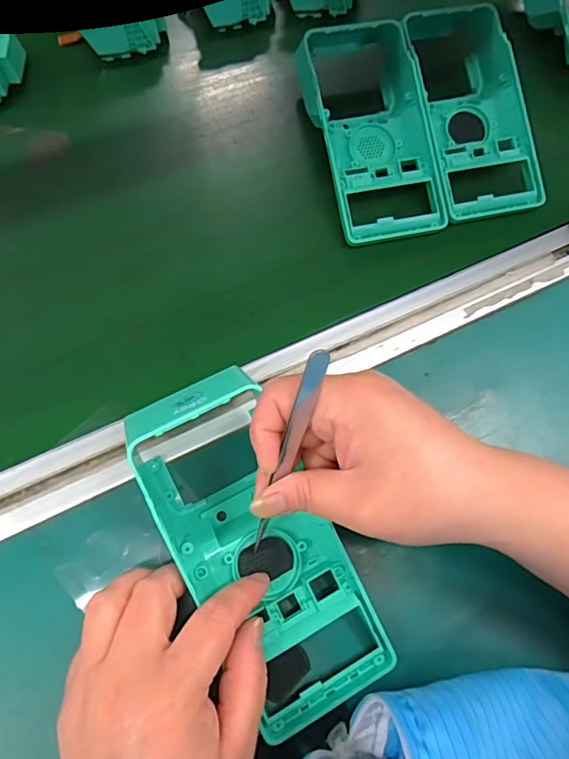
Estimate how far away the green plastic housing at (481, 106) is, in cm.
39.5
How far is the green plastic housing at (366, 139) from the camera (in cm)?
38.9
